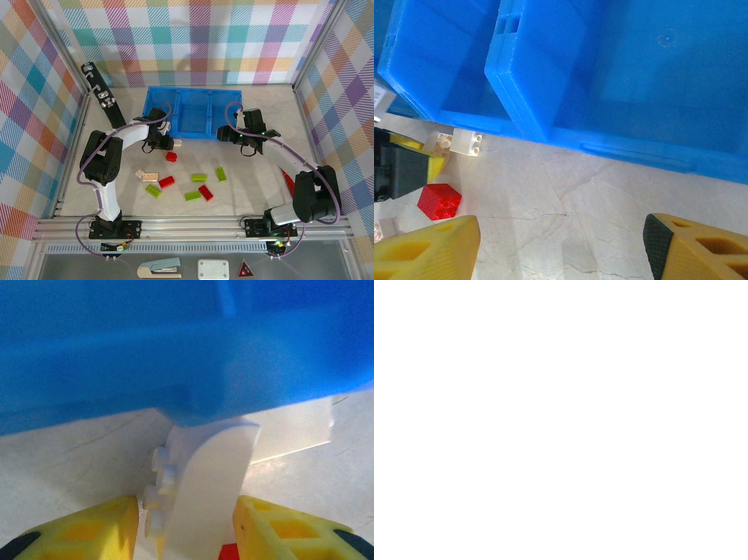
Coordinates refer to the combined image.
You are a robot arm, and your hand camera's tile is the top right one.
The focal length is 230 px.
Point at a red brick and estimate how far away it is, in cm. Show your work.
Position in the image: (439, 201)
Opposite edges: (420, 195), (457, 209)
Size in the image = sqrt((457 - 420)^2 + (209 - 195)^2) = 40 px
Physical size: about 4.9 cm
Distance = focal length * physical size / size in the image = 230 * 4.9 / 40 = 28.2 cm
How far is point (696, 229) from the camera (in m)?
0.074
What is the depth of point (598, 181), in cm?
21.4
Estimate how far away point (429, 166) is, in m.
0.268
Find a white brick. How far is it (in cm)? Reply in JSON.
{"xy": [466, 142], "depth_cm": 29.0}
